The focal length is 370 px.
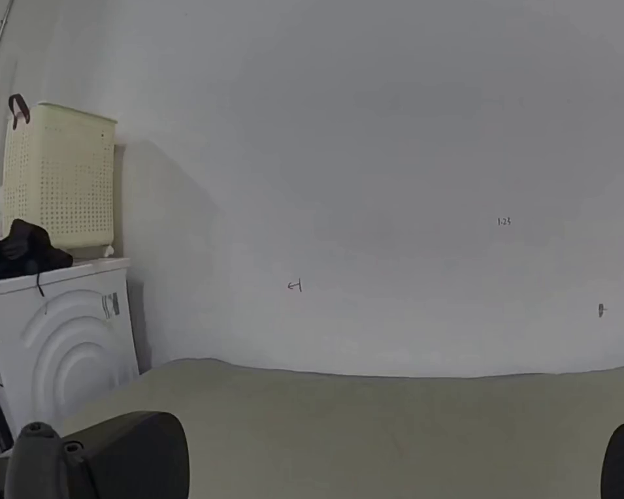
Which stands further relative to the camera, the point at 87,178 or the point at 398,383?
the point at 87,178

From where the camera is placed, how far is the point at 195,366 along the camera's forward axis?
118.8 cm

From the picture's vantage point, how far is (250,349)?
1.246 metres

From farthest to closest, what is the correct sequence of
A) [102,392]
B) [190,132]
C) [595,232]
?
1. [190,132]
2. [102,392]
3. [595,232]

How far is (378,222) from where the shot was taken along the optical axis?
1095 mm

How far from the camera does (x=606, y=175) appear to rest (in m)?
0.881

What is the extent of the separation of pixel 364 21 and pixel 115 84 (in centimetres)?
104.9

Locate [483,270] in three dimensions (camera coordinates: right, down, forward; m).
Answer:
(0.505, 0.063, 1.014)

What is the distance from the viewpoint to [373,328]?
111.9 centimetres

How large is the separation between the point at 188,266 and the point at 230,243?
19.3 cm

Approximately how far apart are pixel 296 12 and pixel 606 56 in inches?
42.13

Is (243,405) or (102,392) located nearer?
(243,405)

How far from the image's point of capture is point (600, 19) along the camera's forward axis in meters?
0.828

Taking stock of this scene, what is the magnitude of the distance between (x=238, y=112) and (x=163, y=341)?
0.878 metres

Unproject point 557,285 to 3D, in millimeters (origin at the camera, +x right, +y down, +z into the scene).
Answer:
(738, 113, 950)

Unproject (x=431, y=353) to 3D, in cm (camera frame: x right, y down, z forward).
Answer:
(35.9, 32.5, 107.1)

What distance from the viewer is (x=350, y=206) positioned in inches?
43.92

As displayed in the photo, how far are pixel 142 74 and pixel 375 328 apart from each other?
1.309m

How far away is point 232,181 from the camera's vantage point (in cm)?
122.4

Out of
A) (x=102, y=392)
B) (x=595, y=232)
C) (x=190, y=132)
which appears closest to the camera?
(x=595, y=232)

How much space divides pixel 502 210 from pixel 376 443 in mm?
742

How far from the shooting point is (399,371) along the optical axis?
110.2 centimetres
